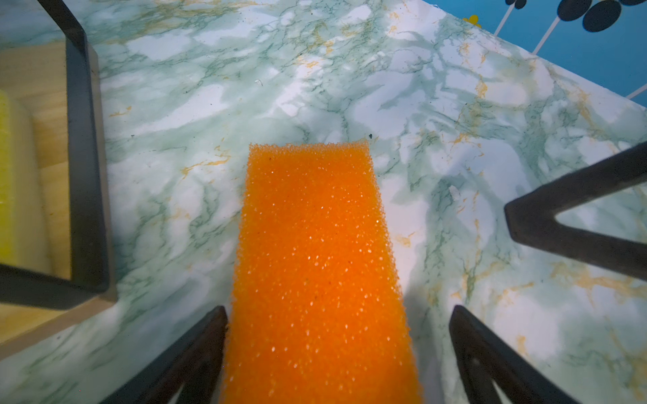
Which object lies further away from the lens, the surface at (560,289) or the surface at (235,357)?

the surface at (560,289)

Out of the shelf at pixel (83,175) and the surface at (122,40), which one is the farther away?

the surface at (122,40)

Find the distance between the surface at (339,191) and the camera. I need it in centimetres. Round it.

11 centimetres

Measure the straight-line distance from the shelf at pixel (83,175) to the surface at (173,301). I need it in centimetres. Round it.

8 centimetres

Is the separation between the surface at (173,301) and the camera under 5 centimetres? (Y/N)

N

Of the surface at (401,269) and the surface at (575,175), which lies nearer to the camera?

the surface at (575,175)

Roughly how far is the surface at (401,269) from the surface at (122,40) in the actual scene (centimetres)? Round it.

28 centimetres

